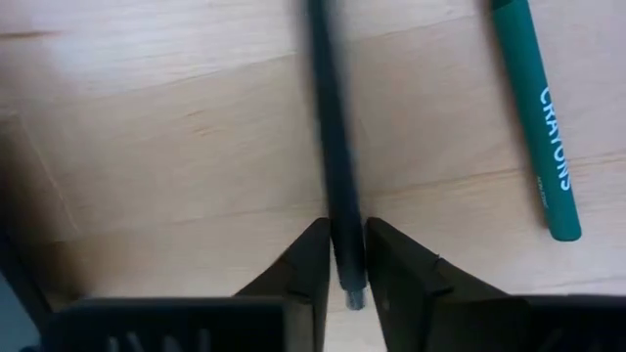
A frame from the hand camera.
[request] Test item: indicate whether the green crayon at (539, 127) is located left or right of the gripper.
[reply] Right
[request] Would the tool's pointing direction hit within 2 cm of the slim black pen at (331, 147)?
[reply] No
